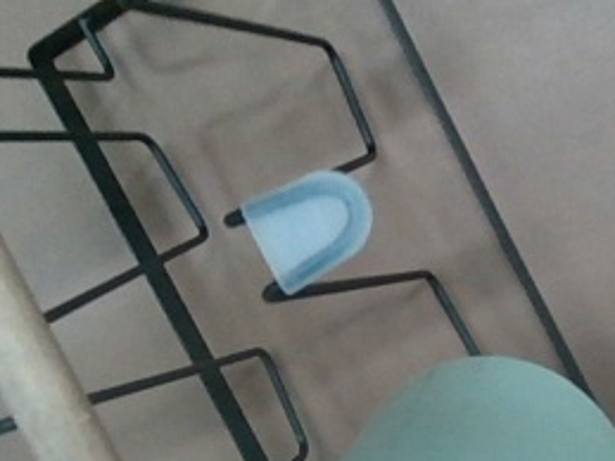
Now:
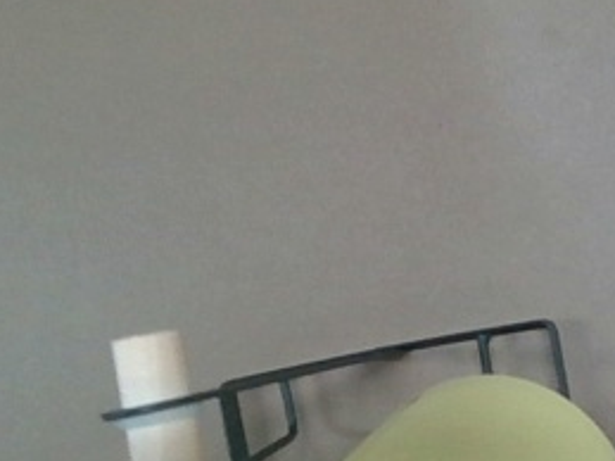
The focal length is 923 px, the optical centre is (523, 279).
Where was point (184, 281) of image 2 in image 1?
out of view
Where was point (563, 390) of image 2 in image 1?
out of view
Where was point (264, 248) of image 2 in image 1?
out of view
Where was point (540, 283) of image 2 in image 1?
out of view
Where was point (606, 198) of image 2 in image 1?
out of view
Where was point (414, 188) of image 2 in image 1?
out of view
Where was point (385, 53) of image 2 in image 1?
out of view
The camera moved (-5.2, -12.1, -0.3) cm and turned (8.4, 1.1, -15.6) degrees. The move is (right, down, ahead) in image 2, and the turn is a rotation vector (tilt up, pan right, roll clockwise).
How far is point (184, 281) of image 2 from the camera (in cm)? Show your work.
Match in image 1: out of view, so can't triangulate
Depth by eye ≈ 36.5 cm
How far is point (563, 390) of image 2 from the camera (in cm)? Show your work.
Match in image 1: out of view, so can't triangulate
Depth by eye ≈ 33.8 cm
